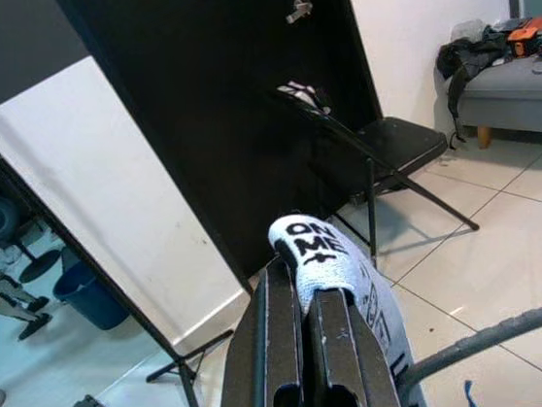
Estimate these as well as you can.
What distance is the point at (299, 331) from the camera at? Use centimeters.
7.6 cm
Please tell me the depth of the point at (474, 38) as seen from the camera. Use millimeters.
1410 mm
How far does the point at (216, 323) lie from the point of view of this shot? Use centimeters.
131.6 cm
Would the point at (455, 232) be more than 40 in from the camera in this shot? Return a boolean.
true
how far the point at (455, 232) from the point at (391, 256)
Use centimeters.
22.6 cm
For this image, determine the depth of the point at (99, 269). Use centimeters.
110.6 cm
